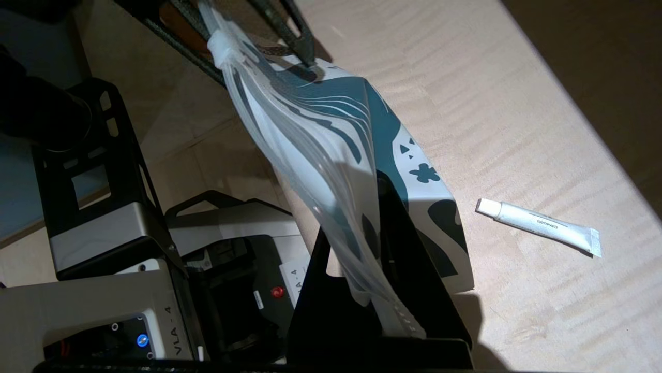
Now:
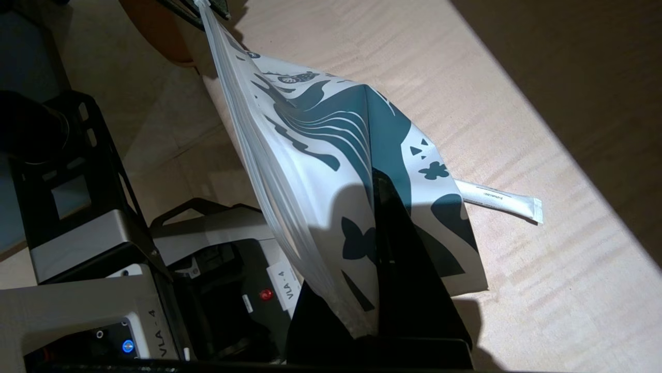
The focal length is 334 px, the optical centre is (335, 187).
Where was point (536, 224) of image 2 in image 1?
[591, 256]
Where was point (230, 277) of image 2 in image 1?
[242, 272]
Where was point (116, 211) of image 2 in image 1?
[135, 204]
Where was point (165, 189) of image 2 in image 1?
[179, 178]
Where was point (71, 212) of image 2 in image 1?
[91, 203]
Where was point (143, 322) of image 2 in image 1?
[159, 319]
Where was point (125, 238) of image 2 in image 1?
[143, 232]
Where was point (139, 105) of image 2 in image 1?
[157, 92]
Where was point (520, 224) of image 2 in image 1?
[573, 255]
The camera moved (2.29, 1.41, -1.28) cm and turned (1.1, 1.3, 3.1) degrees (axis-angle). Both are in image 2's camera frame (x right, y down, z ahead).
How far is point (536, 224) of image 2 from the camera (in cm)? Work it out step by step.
Same point in image 1: (591, 256)
Lens distortion: small
With the camera's turn undone = (591, 256) rotated by (-1.1, -1.3, -3.1) degrees = (584, 248)
Shift in x = 584 - 536 = 48 px
Pixels from centre = 584 - 335 = 249 px
Depth = (focal length × move right - pixels from centre × move ahead) / shift = (334 × 2.29 - 249 × (-1.28)) / 48 = (764.86 - (-318.72)) / 48 = 1083.58 / 48 = 22.6 cm
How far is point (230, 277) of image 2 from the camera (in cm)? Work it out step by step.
Same point in image 1: (242, 272)
Lens distortion: small
With the camera's turn undone = (242, 272) rotated by (-1.1, -1.3, -3.1) degrees = (238, 285)
Shift in x = 238 - 230 = 8 px, too small to triangulate
Depth by eye ≈ 80.4 cm
